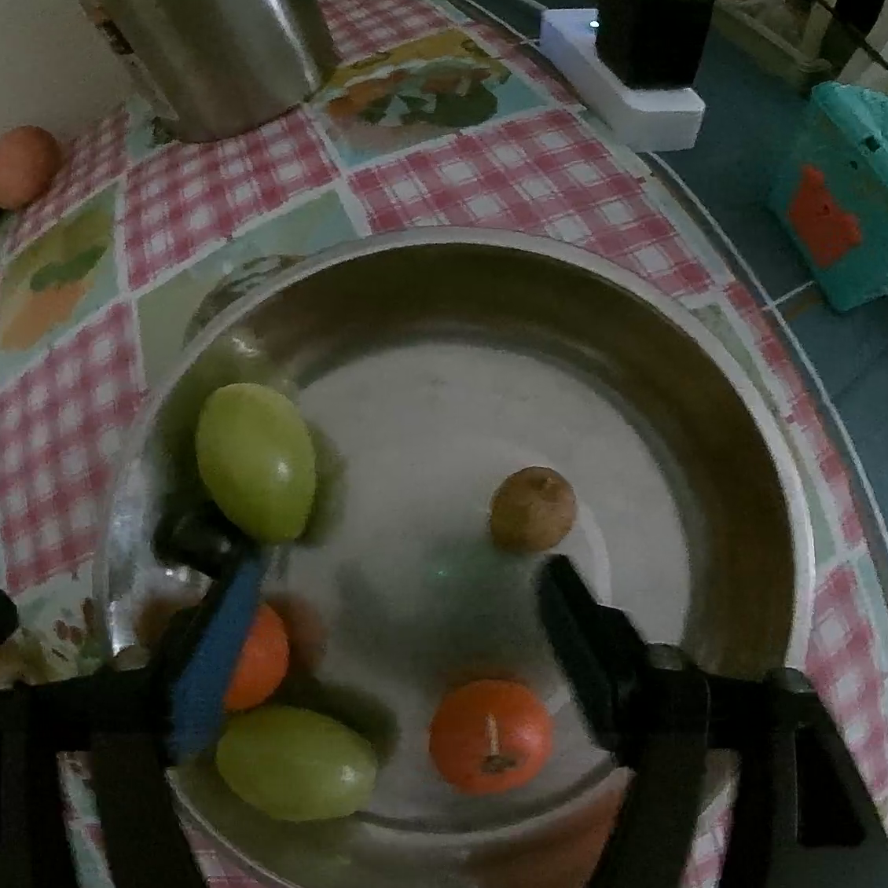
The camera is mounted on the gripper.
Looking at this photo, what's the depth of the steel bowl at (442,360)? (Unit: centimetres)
around 17.0 cm

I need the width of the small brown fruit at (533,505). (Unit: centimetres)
around 2.5 cm

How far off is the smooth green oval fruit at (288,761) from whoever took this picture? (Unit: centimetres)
around 11.4 cm

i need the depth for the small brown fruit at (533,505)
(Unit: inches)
around 5.1 in

